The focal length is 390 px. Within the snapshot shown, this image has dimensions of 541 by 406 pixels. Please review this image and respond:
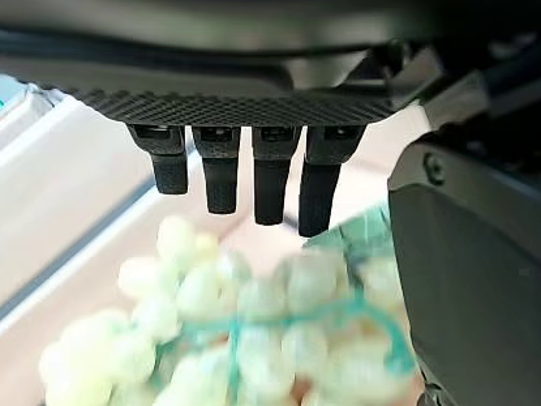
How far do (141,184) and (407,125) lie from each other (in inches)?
6.84

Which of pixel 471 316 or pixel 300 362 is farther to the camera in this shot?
pixel 300 362

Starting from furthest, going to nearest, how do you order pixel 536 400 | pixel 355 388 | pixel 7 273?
1. pixel 7 273
2. pixel 355 388
3. pixel 536 400

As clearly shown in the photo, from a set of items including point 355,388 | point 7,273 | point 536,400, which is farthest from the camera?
point 7,273

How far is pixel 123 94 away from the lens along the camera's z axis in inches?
2.62

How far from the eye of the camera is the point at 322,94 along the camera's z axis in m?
0.069

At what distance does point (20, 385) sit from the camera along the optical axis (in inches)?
9.40

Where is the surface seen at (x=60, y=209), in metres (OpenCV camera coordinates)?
(-0.140, 0.004, 0.253)

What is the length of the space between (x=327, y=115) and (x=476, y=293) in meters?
0.040

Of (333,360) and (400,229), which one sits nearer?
(400,229)

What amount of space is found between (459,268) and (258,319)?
77 millimetres

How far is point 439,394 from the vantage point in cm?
8.5

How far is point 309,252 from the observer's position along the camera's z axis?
14.2cm

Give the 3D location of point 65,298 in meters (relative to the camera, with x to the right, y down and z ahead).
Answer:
(-0.139, 0.064, 0.252)

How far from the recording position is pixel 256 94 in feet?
0.216

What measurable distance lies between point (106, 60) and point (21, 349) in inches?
10.37

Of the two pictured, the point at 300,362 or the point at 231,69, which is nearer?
the point at 231,69

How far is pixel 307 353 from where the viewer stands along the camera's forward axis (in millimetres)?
117

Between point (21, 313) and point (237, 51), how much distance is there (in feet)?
0.867

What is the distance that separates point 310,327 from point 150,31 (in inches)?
3.82

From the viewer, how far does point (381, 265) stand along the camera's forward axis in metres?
0.132

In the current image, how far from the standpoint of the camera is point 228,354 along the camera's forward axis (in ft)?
0.413

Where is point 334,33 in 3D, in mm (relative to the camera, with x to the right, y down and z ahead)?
(8, -21, 54)
